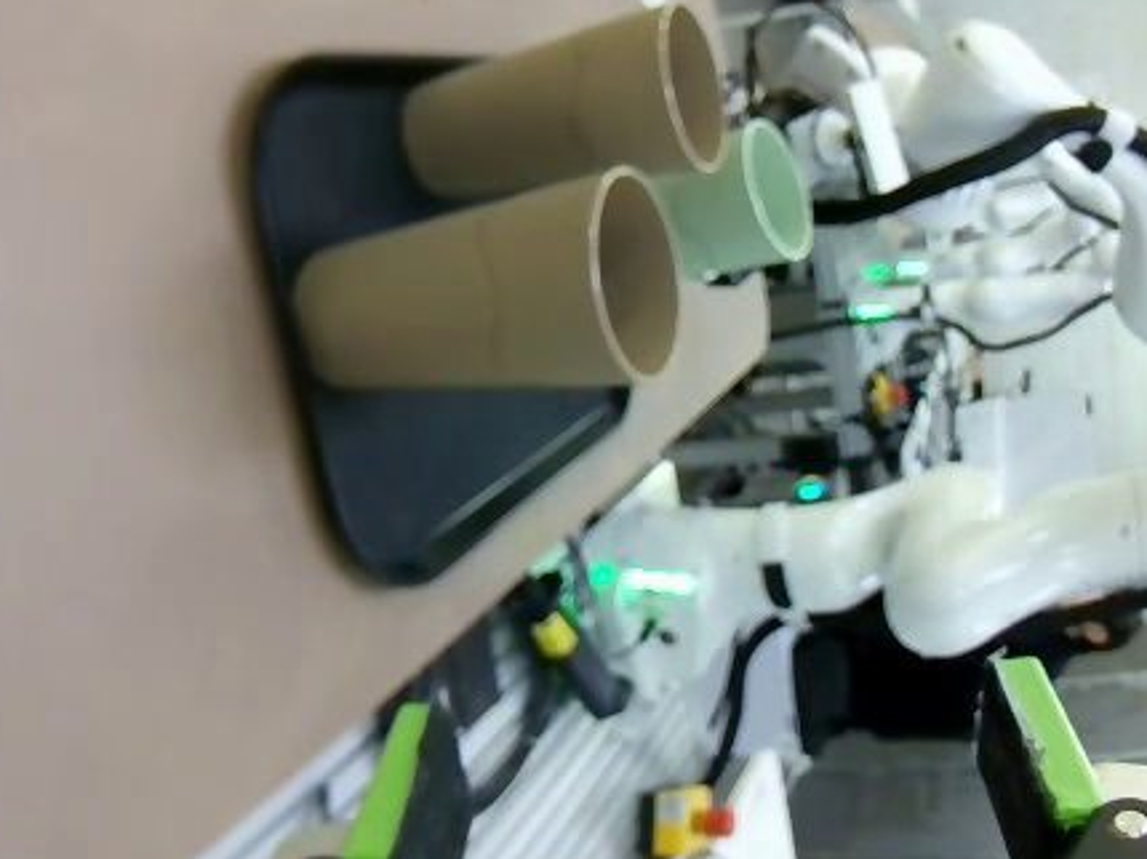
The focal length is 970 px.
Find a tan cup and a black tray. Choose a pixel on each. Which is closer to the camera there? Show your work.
Tan cup: pixel (609, 94), depth ≈ 44.0 cm
Black tray: pixel (420, 468), depth ≈ 49.5 cm
Depths: 44.0 < 49.5
Closer: tan cup
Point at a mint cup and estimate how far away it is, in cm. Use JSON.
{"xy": [740, 214], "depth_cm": 56.1}
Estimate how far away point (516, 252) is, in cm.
36.0
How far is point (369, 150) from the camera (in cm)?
48.0
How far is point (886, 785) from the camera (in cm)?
381.5
